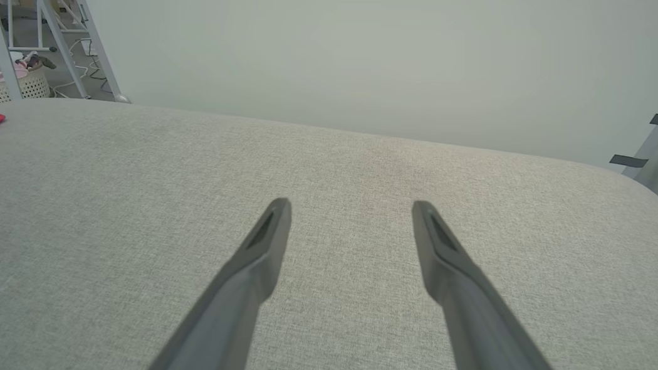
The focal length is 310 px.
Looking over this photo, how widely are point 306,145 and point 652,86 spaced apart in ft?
1.90

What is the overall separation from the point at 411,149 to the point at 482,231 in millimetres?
165

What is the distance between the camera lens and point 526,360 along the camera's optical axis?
53mm

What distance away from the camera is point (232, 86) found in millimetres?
685

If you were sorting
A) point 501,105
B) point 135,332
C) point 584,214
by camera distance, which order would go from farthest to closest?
point 501,105 → point 584,214 → point 135,332

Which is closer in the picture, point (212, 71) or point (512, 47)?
point (512, 47)

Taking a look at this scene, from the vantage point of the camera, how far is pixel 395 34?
1.733 ft

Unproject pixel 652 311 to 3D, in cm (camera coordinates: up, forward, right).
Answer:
(-10.4, 23.1, 26.3)

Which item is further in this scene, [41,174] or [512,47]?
[512,47]

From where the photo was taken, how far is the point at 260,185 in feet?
1.07

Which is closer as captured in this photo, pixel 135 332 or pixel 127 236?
pixel 135 332

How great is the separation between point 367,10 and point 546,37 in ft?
0.96

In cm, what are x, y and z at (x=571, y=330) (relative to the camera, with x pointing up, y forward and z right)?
(-10.8, 21.8, 17.9)

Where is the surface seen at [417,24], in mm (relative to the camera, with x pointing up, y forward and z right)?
(271, 509, 149)

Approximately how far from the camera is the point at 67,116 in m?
0.45

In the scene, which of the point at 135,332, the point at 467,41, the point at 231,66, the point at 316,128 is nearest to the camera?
the point at 135,332

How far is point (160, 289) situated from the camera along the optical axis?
0.773 ft

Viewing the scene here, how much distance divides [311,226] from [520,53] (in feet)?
1.54

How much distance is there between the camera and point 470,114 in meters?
0.58

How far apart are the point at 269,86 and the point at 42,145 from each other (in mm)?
394

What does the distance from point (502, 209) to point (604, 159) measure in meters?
0.43

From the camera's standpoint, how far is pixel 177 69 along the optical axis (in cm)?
69.9

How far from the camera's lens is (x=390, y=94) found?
598 millimetres
